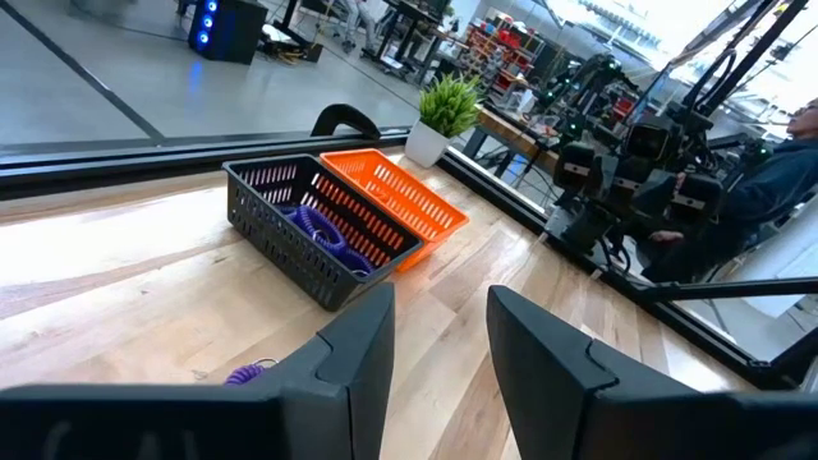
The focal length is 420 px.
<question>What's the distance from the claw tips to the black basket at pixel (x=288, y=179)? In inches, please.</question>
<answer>Approximately 13.3 inches.</answer>
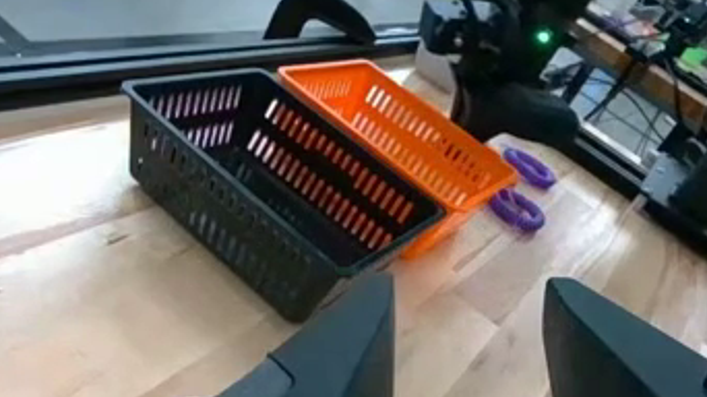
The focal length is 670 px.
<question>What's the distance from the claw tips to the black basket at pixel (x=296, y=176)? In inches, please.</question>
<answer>Approximately 13.0 inches.</answer>
